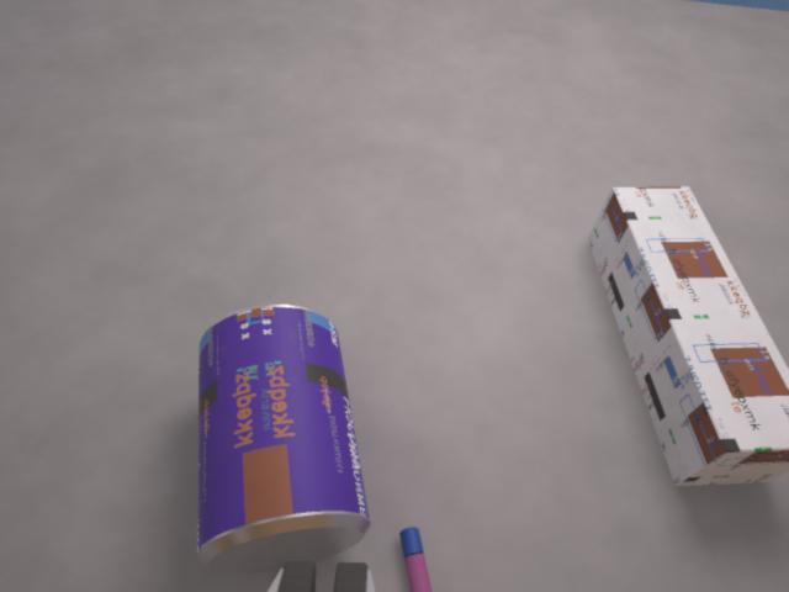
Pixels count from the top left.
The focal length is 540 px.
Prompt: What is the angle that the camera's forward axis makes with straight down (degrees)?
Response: 36

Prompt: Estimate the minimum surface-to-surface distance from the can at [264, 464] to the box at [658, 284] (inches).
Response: 7

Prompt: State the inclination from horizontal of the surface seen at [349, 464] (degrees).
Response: 60

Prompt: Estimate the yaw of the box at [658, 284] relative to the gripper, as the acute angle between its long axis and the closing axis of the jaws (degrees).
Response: 86

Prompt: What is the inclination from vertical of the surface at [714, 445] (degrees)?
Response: 0

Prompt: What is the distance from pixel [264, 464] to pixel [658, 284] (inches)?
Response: 9

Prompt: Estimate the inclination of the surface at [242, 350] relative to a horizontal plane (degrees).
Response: 15

